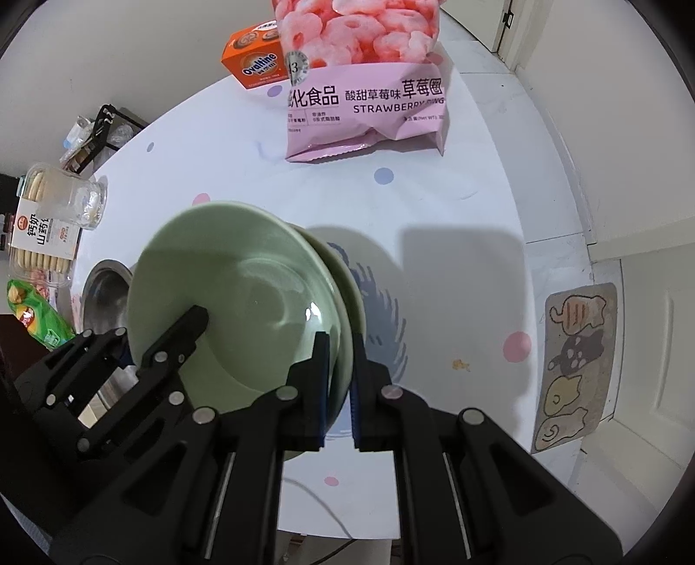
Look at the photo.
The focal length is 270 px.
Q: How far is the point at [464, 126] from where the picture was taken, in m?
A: about 0.178 meters
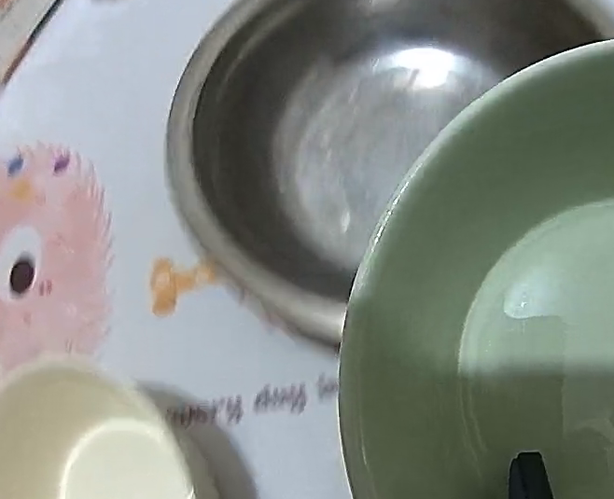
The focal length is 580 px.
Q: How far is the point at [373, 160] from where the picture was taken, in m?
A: about 0.256 meters
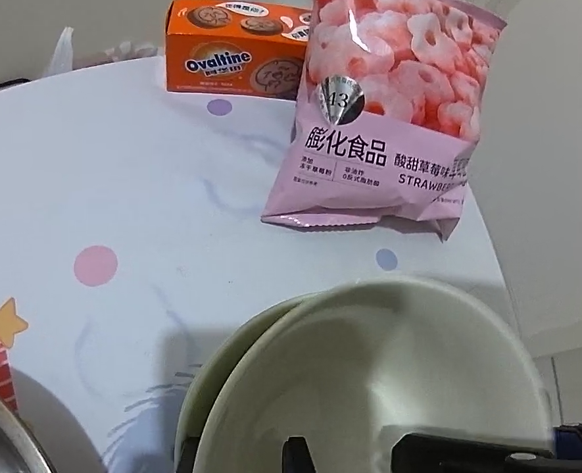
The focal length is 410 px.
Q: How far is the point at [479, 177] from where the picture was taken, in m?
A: about 1.040 meters
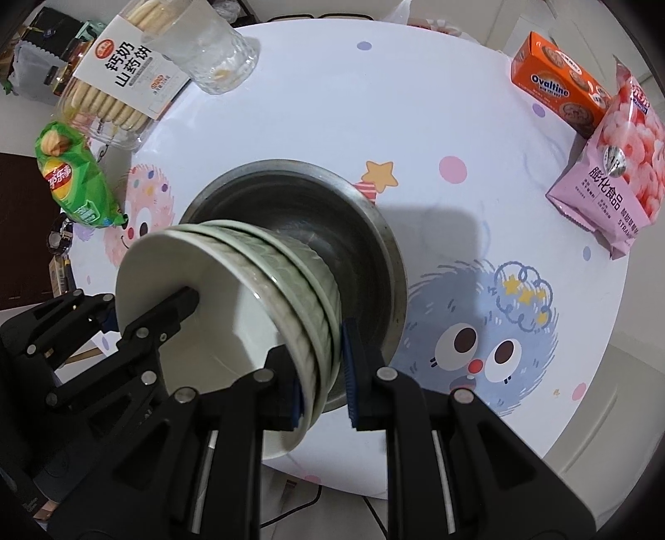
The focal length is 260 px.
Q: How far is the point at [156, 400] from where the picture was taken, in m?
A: about 0.077 meters
